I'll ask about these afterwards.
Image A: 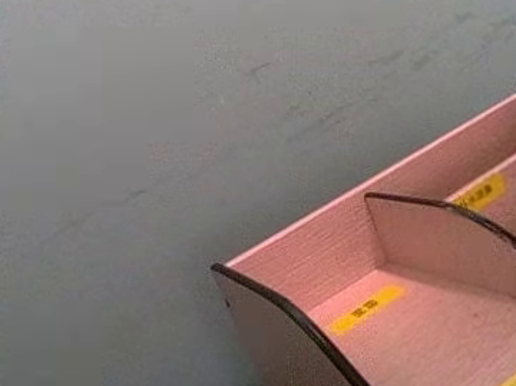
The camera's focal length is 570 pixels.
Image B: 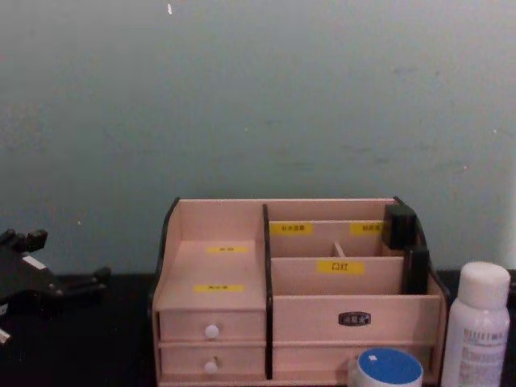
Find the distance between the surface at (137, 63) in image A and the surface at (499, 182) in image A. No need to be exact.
24 cm.
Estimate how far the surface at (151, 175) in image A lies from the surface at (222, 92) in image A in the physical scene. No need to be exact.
8 cm.
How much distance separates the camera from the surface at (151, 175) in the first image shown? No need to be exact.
38 cm.
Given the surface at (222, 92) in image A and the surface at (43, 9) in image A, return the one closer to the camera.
The surface at (43, 9) in image A.
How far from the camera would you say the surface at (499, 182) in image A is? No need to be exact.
36 cm.
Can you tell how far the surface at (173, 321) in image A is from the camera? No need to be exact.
41 cm.
